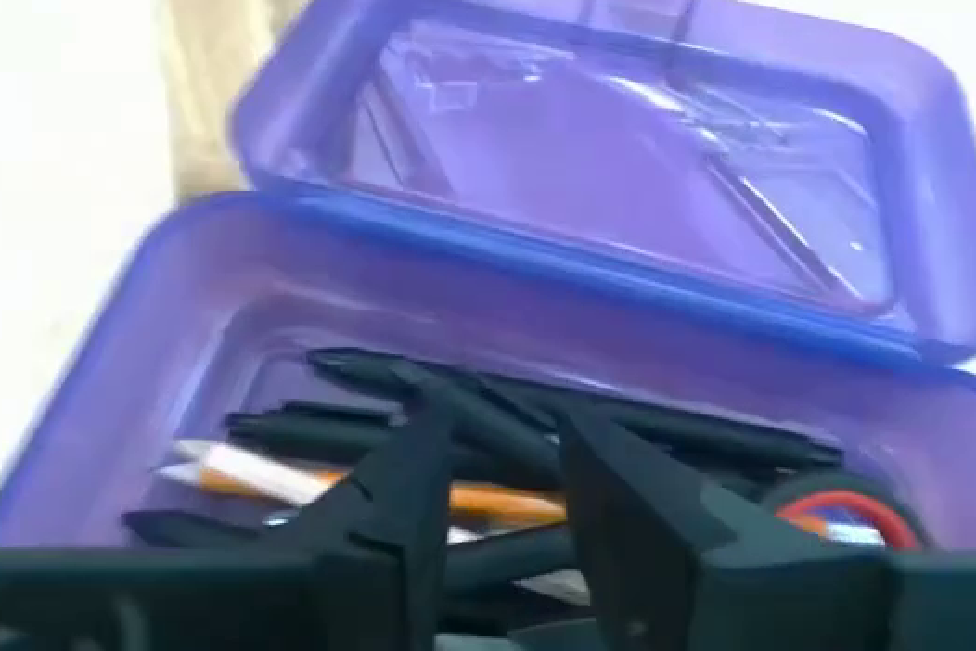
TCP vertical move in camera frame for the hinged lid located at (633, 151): up
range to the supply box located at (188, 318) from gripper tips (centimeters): 11.7
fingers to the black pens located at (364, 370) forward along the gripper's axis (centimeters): 5.7
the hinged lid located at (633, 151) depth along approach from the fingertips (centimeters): 12.8
